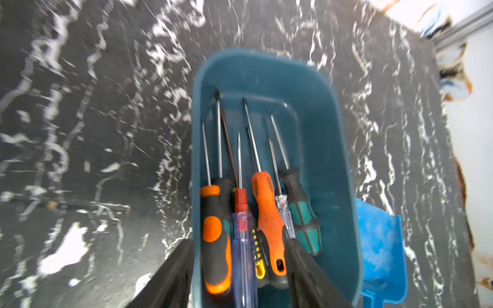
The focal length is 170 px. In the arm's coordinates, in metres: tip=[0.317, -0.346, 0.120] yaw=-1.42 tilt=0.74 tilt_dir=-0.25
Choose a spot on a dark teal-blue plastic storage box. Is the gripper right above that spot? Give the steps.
Dark teal-blue plastic storage box: pixel (266, 74)
Going straight down, the gripper lands at: (215, 223)
Gap right in the picture ≈ 0.056 m
Gap up in the picture ≈ 0.154 m
Picture right, in the arm's axes = (cos(yaw), sin(yaw)) = (cos(-1.42), sin(-1.42)) = (0.150, -0.989)
Picture up, in the arm's axes = (-sin(yaw), cos(yaw)) = (0.989, 0.150)
Move = gap right × picture right + gap up × picture up = 0.056 × (0.150, -0.989) + 0.154 × (0.989, 0.150) = (0.161, -0.032) m
New position = tip + move = (0.317, -0.346) + (0.161, -0.032) = (0.478, -0.378) m
Distance to move = √(0.161² + (-0.032)²) = 0.164 m
Lined up (within 0.02 m)? 0.164 ≥ 0.02, so no
